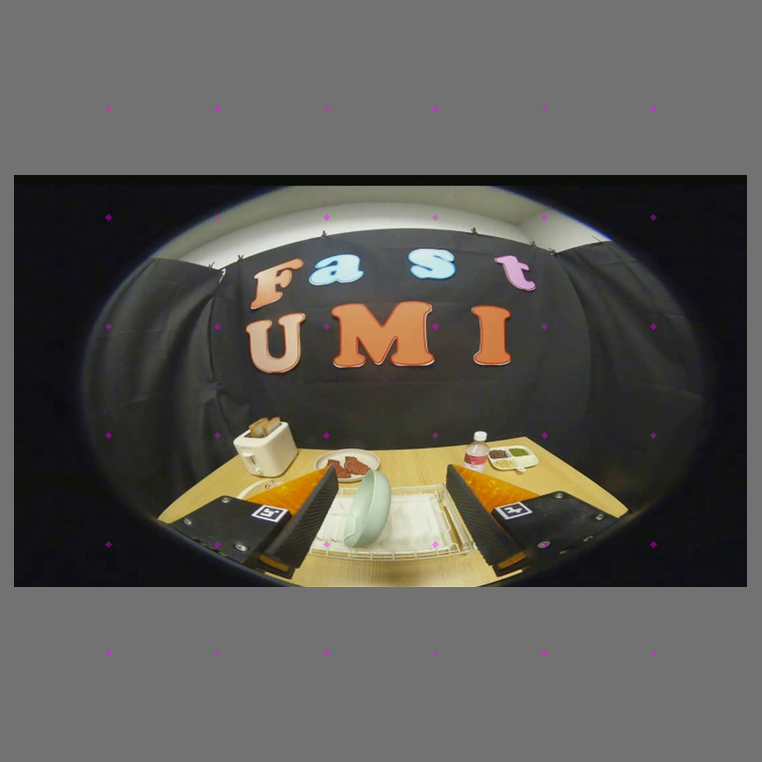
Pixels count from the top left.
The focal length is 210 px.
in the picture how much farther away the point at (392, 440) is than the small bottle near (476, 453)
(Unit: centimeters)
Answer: 31.3
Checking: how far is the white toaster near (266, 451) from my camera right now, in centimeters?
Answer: 48.1
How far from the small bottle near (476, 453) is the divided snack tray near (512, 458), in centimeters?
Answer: 24.0
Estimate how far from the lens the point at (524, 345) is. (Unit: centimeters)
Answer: 63.6
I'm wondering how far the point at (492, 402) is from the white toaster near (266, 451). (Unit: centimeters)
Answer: 74.8
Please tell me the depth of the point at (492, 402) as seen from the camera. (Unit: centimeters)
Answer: 69.6
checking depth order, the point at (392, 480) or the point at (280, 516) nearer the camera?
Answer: point at (280, 516)
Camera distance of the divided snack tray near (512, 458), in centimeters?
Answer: 54.9
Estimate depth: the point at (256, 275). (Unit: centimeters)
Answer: 62.2
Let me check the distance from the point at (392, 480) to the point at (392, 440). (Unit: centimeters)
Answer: 21.7
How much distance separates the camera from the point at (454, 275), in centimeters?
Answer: 59.4
